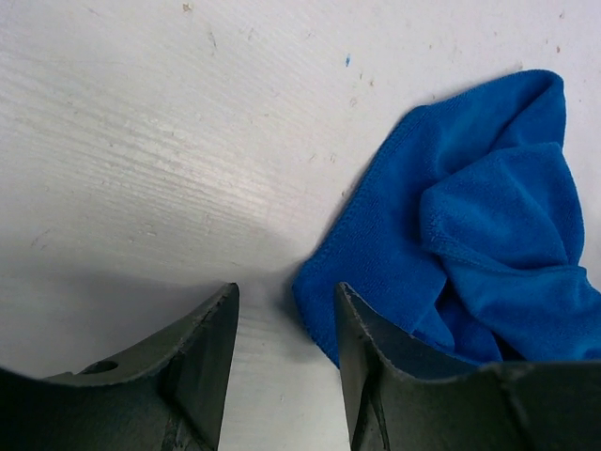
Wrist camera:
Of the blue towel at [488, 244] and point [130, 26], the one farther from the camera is the blue towel at [488, 244].
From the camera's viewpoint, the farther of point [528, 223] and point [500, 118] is point [500, 118].
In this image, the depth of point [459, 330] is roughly 8.8 inches.
